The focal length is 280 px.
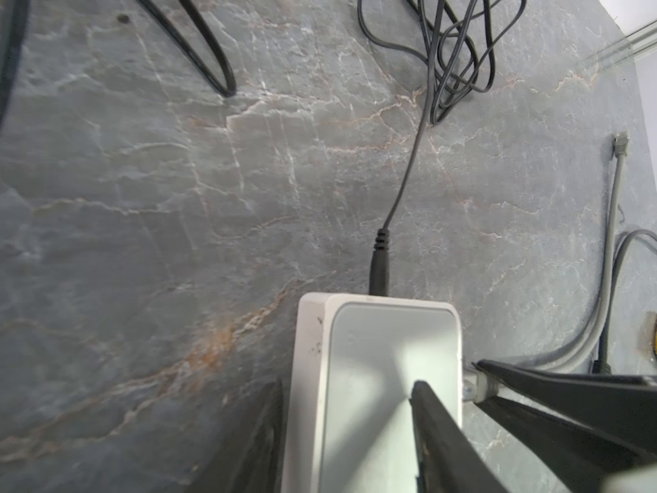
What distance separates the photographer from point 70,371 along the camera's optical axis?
0.08 metres

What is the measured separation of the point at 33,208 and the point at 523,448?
259 millimetres

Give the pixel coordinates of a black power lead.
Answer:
[380, 259]

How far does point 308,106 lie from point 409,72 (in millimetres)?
75

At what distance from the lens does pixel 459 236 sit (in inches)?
6.41

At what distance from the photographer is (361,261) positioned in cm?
12.6

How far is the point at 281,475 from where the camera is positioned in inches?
3.71

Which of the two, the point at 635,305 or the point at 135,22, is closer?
the point at 135,22

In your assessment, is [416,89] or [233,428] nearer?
[233,428]

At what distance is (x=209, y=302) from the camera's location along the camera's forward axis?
9.4 cm

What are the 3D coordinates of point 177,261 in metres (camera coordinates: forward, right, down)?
(0.091, -0.048, 0.005)

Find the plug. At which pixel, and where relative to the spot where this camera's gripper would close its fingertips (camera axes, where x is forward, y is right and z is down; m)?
(473, 385), offset (0.042, 0.069, 0.015)

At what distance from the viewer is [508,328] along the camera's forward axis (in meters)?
0.18

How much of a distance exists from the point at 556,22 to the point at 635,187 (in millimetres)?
255

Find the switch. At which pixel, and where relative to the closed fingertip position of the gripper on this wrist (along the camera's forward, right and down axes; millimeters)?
(370, 366), offset (-2, 11, -12)

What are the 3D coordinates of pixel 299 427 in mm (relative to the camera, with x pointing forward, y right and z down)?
(87, -9, 53)

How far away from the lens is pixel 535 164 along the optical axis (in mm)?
222

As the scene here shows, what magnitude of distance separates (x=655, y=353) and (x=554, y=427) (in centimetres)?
39.8

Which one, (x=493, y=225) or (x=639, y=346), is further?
(x=639, y=346)

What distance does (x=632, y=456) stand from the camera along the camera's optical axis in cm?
9.1
